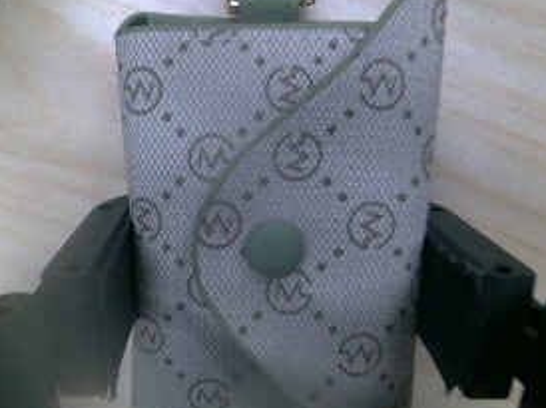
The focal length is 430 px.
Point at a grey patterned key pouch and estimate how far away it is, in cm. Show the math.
Position in the image: (277, 112)
Edge pixels: (134, 221), (425, 211)
Apparent size = √((425 − 134)² + (221 − 211)²) = 291 px
Actual size ≈ 4.8 cm
Depth = focal length × actual size ÷ apparent size = 430 × 4.8 ÷ 291 = 7.1 cm
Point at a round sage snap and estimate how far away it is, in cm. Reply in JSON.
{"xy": [272, 249], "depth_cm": 7.2}
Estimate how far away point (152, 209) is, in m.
0.073
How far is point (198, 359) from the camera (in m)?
0.076
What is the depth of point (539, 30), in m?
0.092
